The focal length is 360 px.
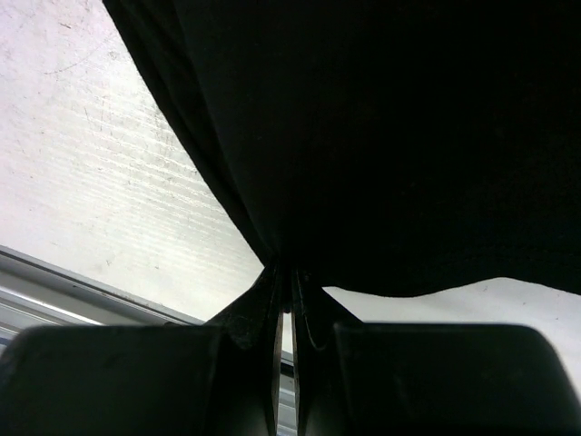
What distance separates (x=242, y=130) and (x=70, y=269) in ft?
0.431

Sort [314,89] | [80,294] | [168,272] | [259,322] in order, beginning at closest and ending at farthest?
[259,322]
[314,89]
[168,272]
[80,294]

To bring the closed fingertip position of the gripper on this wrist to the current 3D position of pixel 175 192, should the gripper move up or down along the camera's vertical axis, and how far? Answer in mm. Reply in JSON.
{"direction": "up", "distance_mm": 29}

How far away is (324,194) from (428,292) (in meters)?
0.059

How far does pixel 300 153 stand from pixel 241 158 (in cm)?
2.0

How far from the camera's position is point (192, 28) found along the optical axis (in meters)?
0.101

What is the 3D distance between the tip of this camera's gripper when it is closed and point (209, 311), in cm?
5.9

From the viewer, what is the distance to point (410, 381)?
0.100ft

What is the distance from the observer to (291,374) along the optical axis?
0.714 feet

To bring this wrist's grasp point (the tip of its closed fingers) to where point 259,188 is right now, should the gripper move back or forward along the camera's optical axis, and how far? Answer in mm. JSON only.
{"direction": "back", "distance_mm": 23}

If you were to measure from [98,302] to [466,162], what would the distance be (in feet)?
0.637

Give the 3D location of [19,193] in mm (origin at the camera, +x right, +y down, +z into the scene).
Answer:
(-120, -10, 157)

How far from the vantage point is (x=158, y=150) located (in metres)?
0.132

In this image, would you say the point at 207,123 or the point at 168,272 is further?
the point at 168,272

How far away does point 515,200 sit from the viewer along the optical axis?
0.114m

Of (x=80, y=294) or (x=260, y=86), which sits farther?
(x=80, y=294)

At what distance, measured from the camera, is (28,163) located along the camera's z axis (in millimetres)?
146

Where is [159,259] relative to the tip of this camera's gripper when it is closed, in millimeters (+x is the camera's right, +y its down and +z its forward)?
(-57, 1, 17)

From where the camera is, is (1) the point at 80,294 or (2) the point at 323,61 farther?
(1) the point at 80,294

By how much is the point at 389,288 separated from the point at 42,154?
14.9 cm

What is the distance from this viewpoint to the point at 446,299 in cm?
15.0

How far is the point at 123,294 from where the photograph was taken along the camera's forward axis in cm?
18.9

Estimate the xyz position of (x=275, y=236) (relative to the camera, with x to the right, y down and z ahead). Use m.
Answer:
(-0.005, 0.007, 0.135)

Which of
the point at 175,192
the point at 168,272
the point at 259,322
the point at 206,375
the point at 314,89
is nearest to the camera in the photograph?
the point at 206,375

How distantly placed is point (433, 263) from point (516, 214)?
3.2 centimetres

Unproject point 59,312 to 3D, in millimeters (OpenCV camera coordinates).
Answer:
(-137, 57, 211)

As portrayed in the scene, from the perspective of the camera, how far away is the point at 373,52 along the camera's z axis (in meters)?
0.096
